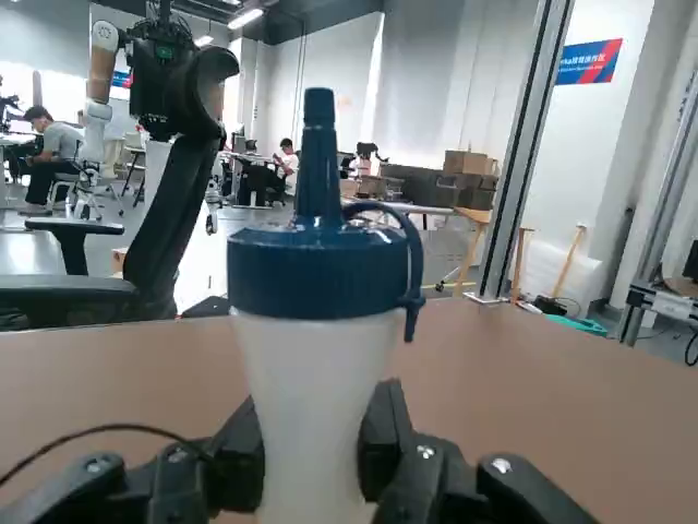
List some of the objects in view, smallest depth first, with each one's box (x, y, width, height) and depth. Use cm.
black office chair: [0, 135, 218, 194]; 91.7 cm
cardboard box: [340, 179, 19, 19]; 245.8 cm
cardboard box: [357, 176, 30, 24]; 253.3 cm
teal plastic tray: [546, 314, 61, 23]; 288.6 cm
cardboard box: [444, 151, 53, 25]; 297.4 cm
blue red sign: [556, 38, 67, 47]; 312.5 cm
black office chair: [265, 175, 23, 31]; 587.7 cm

